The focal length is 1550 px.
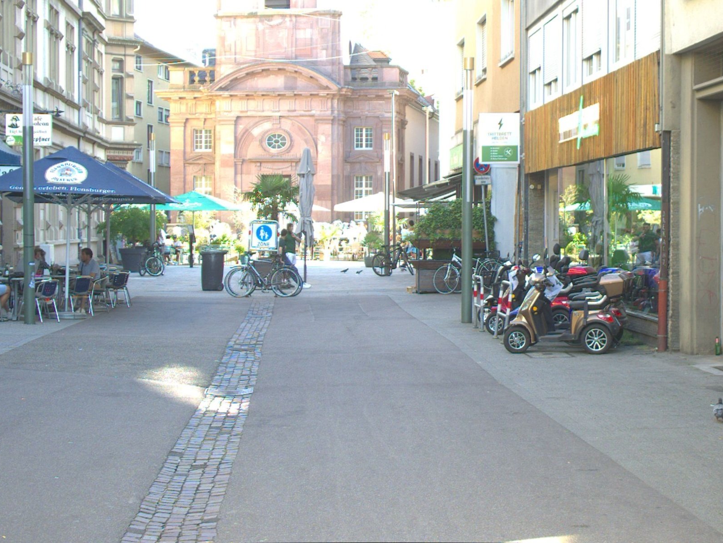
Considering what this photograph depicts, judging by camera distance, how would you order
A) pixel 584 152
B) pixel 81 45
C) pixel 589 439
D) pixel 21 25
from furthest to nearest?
pixel 81 45
pixel 21 25
pixel 584 152
pixel 589 439

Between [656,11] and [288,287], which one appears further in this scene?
[288,287]

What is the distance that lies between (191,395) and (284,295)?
69.7 ft

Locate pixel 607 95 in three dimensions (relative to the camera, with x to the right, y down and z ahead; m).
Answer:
(3.76, -2.68, 23.66)

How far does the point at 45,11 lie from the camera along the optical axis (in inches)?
1576

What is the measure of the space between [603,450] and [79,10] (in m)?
37.4

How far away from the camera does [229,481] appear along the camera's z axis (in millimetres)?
10249

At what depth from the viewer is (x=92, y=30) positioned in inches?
1925

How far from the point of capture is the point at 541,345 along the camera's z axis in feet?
65.2

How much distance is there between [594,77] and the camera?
82.2 feet

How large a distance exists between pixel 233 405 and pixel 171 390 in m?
1.03

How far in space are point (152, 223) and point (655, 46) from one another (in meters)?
33.8

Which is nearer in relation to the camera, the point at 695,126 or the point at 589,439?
the point at 589,439

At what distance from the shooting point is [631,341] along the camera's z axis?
20287 millimetres

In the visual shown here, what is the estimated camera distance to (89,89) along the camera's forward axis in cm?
4850

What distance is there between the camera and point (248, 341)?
2232cm

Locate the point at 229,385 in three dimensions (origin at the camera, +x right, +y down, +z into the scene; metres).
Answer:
(-1.45, 1.24, 16.99)

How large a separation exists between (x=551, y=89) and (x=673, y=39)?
1055cm

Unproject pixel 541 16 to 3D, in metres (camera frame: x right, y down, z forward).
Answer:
(3.60, -5.05, 30.85)

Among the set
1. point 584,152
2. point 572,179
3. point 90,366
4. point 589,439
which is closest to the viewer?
point 589,439

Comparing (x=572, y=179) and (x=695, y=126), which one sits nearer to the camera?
(x=695, y=126)

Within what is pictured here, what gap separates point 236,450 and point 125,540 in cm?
364

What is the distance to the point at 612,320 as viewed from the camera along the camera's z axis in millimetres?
19537
